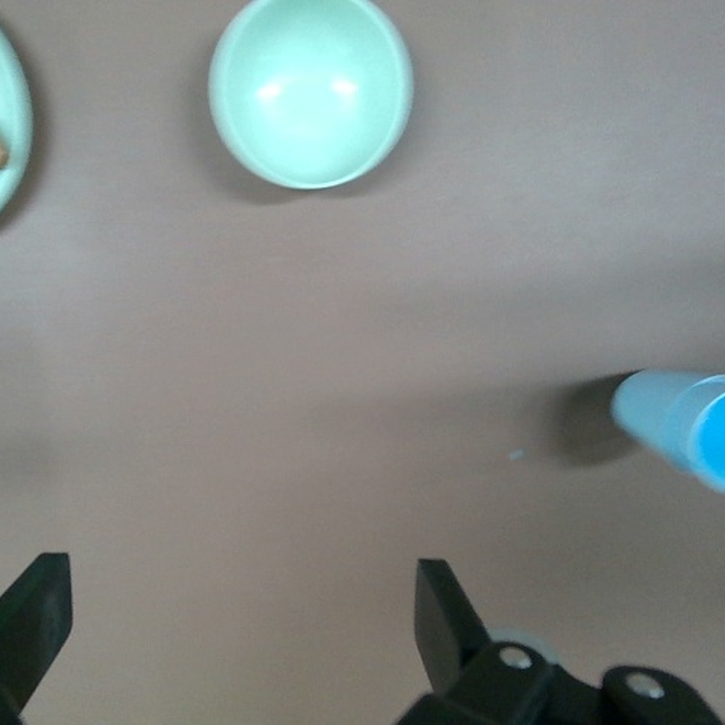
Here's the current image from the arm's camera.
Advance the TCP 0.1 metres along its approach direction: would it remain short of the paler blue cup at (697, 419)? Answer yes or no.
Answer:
yes
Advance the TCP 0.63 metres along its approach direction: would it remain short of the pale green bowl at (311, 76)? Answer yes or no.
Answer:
no
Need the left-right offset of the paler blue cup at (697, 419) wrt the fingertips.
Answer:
Maybe 303 millimetres right.
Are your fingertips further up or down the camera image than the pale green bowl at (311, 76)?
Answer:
The fingertips are further down in the camera image.
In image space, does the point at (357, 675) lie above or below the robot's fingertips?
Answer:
In the photo, the point at (357, 675) is below the robot's fingertips.
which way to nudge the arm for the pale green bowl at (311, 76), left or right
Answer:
Right for the pale green bowl at (311, 76).
